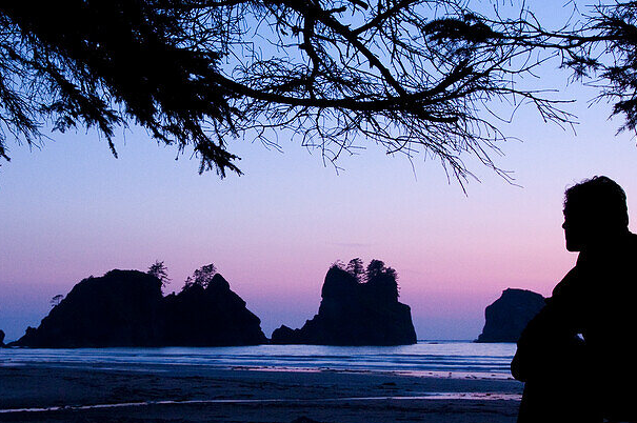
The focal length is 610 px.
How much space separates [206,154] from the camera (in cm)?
359

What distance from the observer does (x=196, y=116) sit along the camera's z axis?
333 centimetres

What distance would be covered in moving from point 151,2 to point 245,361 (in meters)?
38.0

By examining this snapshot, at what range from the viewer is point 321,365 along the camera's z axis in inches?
1383

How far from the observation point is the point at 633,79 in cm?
519

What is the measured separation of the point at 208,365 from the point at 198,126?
31409 mm

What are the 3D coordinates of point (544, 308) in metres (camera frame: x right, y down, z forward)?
(0.95, 0.43, 2.79)

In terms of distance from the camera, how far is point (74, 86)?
3.46 metres

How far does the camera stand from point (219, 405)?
14301mm

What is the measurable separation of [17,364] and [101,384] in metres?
14.5

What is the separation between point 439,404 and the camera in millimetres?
15978

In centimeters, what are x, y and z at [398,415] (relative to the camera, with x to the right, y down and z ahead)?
(173, 452, 1371)

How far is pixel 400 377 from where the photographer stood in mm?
25721

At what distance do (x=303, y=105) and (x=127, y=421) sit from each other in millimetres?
9179

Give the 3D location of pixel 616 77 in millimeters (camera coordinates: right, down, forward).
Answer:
(2194, -987, 5117)

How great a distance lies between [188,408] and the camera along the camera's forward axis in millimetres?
13439
